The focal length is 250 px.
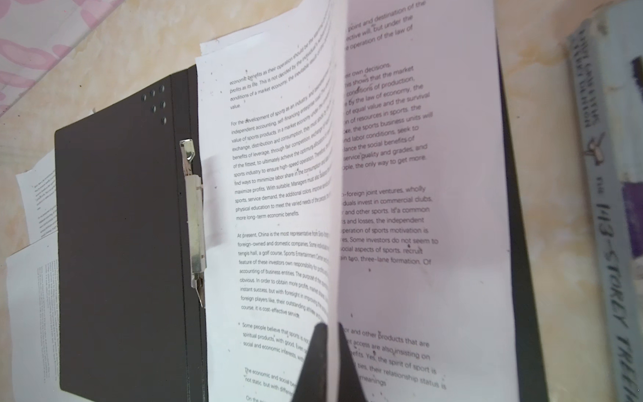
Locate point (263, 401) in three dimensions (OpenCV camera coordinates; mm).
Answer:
(-43, 138, 186)

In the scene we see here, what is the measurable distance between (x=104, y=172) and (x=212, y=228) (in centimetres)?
17.9

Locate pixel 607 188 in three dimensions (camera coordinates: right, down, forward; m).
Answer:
(0.118, -0.005, 0.099)

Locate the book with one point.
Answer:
(625, 203)

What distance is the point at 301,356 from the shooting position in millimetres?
172

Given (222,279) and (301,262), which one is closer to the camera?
(301,262)

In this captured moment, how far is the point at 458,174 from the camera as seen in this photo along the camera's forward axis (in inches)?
5.21

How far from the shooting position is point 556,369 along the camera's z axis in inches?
4.54

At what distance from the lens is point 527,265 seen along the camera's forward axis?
0.119 m

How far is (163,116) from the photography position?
0.240 metres

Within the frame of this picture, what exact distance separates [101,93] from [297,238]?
0.307 meters

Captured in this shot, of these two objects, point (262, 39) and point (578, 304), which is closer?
point (578, 304)

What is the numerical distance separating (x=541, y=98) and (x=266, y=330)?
0.699ft

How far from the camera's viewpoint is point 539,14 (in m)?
0.119

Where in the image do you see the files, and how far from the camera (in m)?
(274,188), 0.184 m

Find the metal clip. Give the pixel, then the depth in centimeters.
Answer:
[194,219], 18.6 centimeters

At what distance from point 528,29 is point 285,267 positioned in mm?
190

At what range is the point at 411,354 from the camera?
0.141 metres

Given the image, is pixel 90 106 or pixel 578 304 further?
pixel 90 106

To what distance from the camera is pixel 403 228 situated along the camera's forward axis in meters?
0.144
